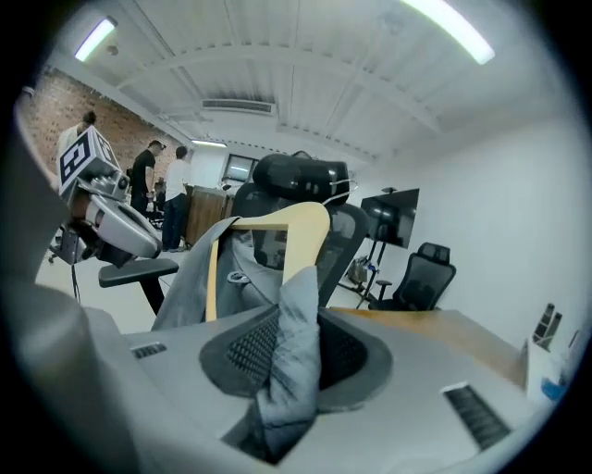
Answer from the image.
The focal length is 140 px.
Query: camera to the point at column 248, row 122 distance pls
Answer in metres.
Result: 2.119
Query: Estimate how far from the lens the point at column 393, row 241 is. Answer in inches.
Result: 57.9
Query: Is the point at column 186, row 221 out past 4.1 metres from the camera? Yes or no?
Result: No
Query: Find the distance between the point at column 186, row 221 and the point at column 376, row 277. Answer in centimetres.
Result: 308.2
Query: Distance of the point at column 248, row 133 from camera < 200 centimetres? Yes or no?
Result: No
